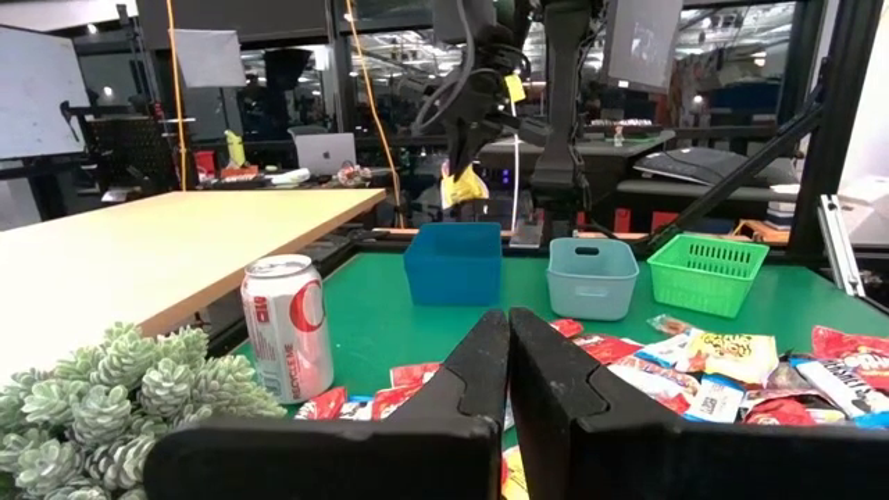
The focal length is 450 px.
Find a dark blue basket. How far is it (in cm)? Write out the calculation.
Location: (464, 261)
Endpoints: (404, 264), (500, 264)
Size in pixels = 500 − 404 = 96 px
Actual size ≈ 12.0 cm
Distance = focal length × actual size ÷ size in pixels = 450 × 12.0 ÷ 96 = 56.2 cm
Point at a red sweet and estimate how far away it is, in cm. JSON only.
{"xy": [779, 411], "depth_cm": 32.7}
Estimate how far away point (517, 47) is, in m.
0.477
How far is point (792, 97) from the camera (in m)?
2.821
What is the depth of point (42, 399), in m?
0.192
